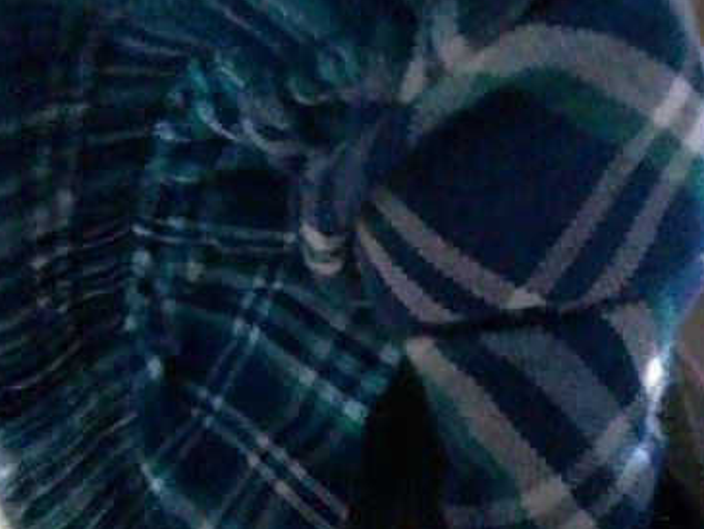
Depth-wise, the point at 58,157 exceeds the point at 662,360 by 6.4 cm.
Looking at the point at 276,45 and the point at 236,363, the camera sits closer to the point at 276,45.
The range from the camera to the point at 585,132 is 5.6 cm.
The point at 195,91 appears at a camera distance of 12.5 cm.
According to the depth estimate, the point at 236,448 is 13.9 cm from the camera.
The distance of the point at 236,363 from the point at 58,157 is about 4.4 cm.
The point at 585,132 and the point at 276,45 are 3.9 cm apart.
